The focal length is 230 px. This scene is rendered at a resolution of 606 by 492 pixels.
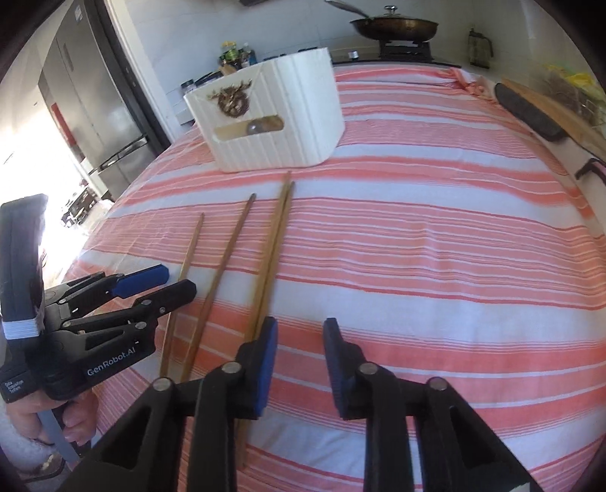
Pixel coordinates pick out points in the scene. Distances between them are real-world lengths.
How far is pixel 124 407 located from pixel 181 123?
3.122 feet

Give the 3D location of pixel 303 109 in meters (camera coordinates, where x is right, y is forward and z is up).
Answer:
(0.004, 0.189, 0.146)

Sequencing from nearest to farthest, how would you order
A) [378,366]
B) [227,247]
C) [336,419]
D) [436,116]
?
[378,366]
[336,419]
[227,247]
[436,116]

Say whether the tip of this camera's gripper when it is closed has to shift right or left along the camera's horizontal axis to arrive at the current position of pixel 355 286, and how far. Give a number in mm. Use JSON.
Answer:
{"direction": "right", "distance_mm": 34}

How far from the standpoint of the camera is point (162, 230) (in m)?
0.248

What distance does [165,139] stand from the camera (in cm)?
72.7

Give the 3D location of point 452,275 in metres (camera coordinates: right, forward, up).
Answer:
(0.098, 0.126, -0.009)

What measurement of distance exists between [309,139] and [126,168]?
128.6 centimetres

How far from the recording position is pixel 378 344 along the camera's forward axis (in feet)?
0.384

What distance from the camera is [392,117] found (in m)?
0.276

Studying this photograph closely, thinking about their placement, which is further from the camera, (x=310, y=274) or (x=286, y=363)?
(x=310, y=274)

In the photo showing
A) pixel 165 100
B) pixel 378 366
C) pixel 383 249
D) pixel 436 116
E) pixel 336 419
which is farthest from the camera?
pixel 165 100

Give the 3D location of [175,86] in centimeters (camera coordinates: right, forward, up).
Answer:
(-49.5, 63.3, 70.2)

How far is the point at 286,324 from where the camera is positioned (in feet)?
0.455

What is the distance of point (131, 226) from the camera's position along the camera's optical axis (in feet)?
0.956

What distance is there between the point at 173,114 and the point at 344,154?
0.833 meters

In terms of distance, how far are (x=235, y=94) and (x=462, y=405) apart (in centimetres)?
27.8

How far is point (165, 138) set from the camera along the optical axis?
2.377 ft

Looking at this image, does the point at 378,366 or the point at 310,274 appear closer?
the point at 378,366

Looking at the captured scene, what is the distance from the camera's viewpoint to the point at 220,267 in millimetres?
178

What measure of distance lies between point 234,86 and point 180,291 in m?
0.198

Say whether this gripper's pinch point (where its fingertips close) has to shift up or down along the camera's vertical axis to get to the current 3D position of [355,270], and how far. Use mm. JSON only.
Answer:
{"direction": "up", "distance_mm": 31}

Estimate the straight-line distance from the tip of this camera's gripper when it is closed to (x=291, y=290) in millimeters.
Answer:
30

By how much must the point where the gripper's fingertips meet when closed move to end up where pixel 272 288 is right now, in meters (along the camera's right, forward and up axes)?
(-0.019, 0.027, 0.019)

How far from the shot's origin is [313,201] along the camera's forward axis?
0.200 m

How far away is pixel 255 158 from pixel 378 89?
376 millimetres

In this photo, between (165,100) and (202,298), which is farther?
(165,100)
